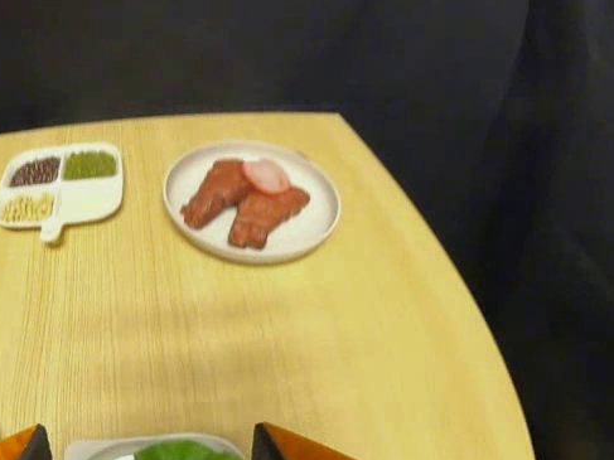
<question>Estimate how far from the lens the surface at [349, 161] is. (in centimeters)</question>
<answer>61.9 centimeters from the camera.</answer>
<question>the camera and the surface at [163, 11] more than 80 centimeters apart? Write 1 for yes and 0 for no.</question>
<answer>0</answer>
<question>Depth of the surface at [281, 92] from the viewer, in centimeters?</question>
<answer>Looks like 68.0 centimeters.</answer>
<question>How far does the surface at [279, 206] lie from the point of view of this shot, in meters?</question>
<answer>I'd say 0.475 meters.</answer>
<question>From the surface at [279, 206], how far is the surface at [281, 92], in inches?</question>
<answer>About 12.3 inches apart.</answer>
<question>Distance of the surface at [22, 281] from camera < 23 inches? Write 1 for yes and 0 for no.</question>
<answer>1</answer>
